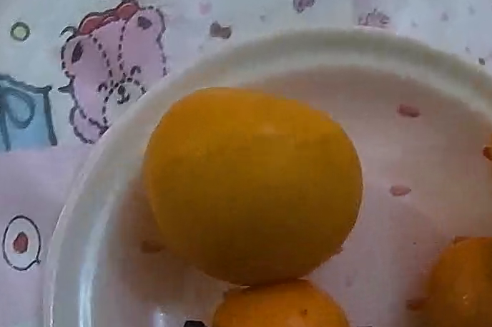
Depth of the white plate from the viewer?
12.9 cm
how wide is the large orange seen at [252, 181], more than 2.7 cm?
Yes
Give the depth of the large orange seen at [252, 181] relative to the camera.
9.9 cm
